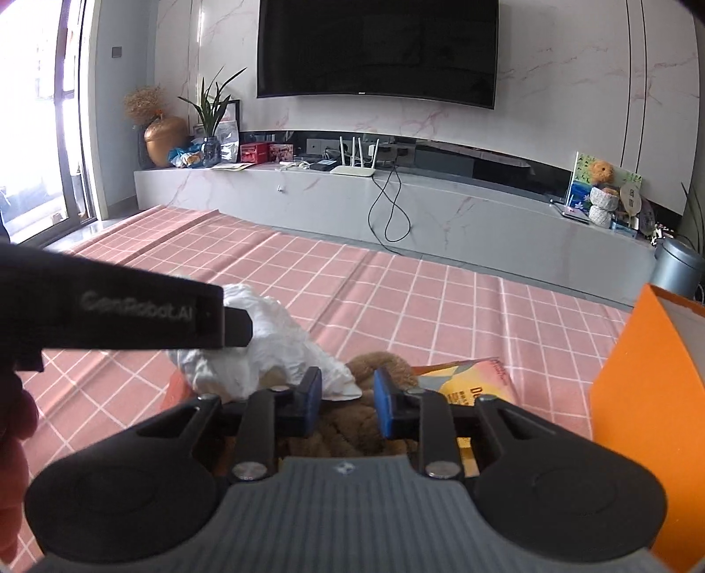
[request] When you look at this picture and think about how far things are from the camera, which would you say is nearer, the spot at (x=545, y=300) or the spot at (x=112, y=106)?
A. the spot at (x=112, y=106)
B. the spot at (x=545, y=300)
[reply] B. the spot at (x=545, y=300)
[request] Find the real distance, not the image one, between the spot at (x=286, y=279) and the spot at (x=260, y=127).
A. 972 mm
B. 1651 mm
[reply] B. 1651 mm
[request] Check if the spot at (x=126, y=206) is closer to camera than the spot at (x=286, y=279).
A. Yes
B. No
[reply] B. No
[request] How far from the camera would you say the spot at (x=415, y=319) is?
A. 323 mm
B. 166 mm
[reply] A. 323 mm
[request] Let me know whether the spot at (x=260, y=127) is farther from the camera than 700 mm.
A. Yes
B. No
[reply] A. Yes
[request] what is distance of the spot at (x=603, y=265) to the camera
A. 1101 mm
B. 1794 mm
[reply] A. 1101 mm
